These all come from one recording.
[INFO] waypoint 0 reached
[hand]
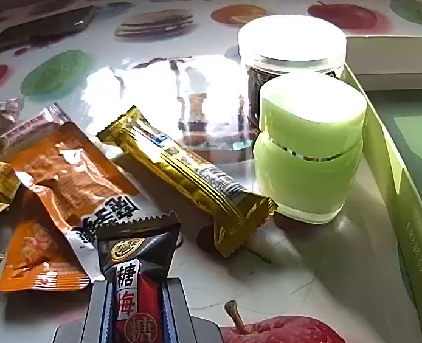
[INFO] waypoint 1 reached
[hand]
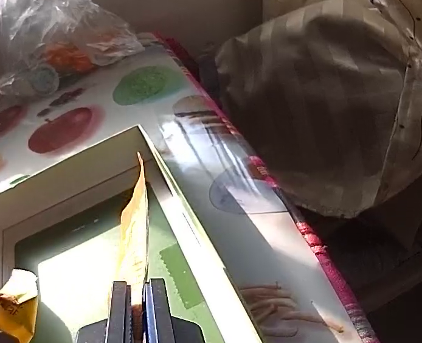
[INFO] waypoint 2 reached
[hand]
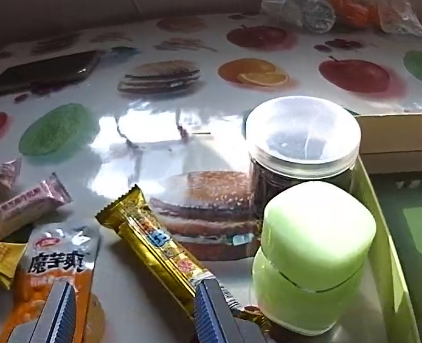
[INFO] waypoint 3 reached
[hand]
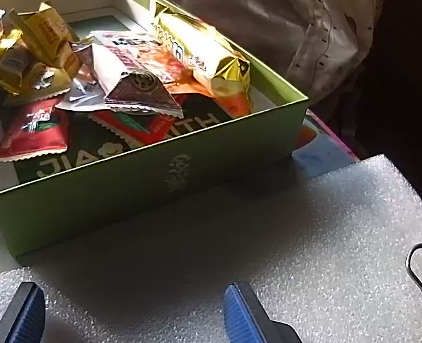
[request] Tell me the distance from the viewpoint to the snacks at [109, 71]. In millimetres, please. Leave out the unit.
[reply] 162
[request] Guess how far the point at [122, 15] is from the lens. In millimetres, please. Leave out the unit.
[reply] 309
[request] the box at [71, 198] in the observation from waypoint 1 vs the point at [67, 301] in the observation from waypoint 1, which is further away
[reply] box at [71, 198] in the observation from waypoint 1
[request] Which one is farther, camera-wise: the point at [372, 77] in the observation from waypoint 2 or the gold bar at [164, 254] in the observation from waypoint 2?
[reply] point at [372, 77] in the observation from waypoint 2
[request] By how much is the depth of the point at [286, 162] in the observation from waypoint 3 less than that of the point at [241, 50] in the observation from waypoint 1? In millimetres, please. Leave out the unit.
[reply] 419
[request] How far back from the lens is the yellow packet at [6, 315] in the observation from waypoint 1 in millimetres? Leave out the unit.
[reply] 126
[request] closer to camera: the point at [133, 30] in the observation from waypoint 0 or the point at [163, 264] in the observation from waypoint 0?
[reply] point at [163, 264] in the observation from waypoint 0
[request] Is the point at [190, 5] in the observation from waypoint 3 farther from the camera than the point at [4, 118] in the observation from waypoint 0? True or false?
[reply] true
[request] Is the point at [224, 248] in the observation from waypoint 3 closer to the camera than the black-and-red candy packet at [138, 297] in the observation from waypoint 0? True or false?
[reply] false
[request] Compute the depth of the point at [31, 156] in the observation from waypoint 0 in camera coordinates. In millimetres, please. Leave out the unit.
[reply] 230
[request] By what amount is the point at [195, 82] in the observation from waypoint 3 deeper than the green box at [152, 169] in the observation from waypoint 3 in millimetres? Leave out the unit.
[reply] 56
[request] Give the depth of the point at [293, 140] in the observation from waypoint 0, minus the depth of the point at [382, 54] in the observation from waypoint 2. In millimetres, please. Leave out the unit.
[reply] -258
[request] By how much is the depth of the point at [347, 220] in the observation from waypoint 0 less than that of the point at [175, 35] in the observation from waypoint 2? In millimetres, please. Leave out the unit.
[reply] 317
